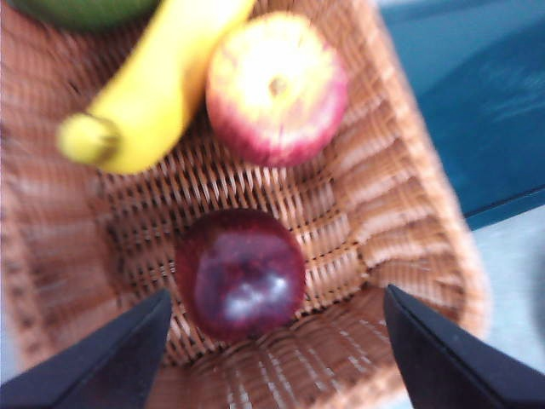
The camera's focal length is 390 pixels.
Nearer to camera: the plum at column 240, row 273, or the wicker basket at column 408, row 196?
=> The plum
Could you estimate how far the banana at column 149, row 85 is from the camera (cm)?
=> 17.7 cm
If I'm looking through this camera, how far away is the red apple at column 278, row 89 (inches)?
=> 6.9 in
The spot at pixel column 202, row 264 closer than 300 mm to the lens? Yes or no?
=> Yes
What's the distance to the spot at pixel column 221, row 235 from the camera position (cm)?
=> 16.5 cm
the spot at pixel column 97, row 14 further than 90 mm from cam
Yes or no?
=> Yes
